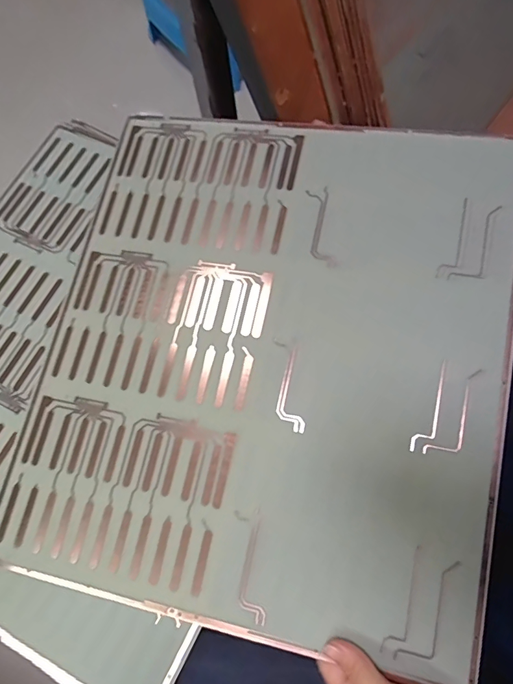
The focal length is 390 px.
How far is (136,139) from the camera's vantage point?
48.9cm

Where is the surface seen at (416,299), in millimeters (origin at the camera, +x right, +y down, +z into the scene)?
(152, -36, 364)

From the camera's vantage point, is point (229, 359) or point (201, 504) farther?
point (229, 359)

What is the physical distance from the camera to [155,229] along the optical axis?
1.451ft

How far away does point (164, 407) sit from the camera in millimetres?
373

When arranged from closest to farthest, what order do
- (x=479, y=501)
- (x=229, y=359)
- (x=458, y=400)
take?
(x=479, y=501) < (x=458, y=400) < (x=229, y=359)

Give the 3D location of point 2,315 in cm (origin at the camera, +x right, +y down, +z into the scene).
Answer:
(-26.8, -2.1, 45.5)

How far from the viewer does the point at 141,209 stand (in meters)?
0.456

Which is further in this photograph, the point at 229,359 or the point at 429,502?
the point at 229,359

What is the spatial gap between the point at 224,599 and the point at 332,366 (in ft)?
0.713

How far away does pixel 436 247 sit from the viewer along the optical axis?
1.200 feet

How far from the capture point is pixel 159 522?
1.110 feet

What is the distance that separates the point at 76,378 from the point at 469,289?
381mm

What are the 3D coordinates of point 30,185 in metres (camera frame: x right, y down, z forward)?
(-0.260, -0.175, 0.516)

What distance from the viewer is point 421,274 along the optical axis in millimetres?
368

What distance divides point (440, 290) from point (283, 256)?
15.1 centimetres

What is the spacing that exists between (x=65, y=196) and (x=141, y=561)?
411 mm

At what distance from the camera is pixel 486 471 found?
29.3 cm

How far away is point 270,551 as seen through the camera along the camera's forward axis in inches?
12.30

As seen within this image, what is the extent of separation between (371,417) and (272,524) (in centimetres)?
12.6

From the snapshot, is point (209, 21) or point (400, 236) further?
point (209, 21)

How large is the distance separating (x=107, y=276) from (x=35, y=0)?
4.750 feet

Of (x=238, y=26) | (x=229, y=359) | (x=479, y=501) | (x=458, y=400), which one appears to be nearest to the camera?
(x=479, y=501)
